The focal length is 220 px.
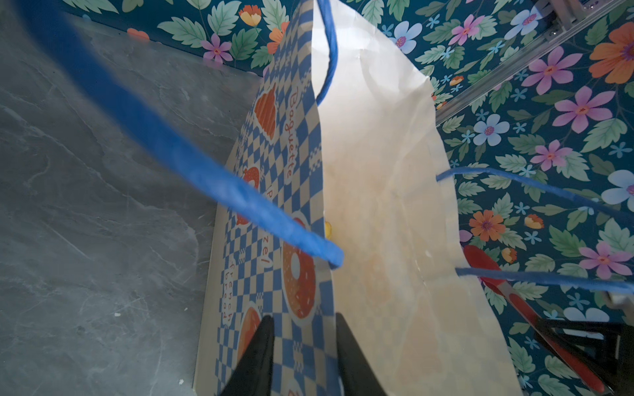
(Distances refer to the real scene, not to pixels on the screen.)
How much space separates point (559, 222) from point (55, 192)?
3.173ft

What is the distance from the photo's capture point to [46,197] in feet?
0.84

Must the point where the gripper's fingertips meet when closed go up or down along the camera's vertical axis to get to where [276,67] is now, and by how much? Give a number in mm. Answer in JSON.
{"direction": "up", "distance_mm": 146}

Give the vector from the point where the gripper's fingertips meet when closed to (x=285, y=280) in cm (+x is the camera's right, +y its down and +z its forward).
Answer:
(-1.0, -1.2, 1.9)

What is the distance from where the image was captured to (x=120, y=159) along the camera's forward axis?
30.6 centimetres

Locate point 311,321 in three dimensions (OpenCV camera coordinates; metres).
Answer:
(0.002, 0.046, 0.088)

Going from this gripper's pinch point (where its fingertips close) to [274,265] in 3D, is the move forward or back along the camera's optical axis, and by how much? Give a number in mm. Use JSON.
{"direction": "forward", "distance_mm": 33}

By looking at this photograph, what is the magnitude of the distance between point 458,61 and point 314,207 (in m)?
0.71

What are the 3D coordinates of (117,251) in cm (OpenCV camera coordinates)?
(-23.3, 5.9, 27.1)

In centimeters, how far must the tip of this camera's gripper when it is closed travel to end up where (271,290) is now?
3.5

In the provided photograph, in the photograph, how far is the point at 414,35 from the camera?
1.598ft

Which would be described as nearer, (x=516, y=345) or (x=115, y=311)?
(x=115, y=311)

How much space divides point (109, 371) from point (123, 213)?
0.17m

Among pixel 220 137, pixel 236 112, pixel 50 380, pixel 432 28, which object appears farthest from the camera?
pixel 432 28

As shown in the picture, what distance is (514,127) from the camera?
60.6 centimetres

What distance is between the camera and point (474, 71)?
61.4 cm

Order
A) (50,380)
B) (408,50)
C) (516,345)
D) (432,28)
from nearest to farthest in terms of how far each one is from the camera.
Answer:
(50,380) → (432,28) → (408,50) → (516,345)

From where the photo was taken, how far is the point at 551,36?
0.53m

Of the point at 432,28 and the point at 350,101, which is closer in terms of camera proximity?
the point at 350,101

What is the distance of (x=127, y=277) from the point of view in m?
0.27

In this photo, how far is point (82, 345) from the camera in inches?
9.10

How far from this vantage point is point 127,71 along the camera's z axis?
35.5 cm

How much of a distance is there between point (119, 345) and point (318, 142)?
314 millimetres

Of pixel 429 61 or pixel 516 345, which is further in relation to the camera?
pixel 516 345

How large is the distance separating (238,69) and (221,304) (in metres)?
0.46

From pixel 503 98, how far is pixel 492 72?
0.08 metres

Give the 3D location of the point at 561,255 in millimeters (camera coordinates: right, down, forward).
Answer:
(627, 126, 534)
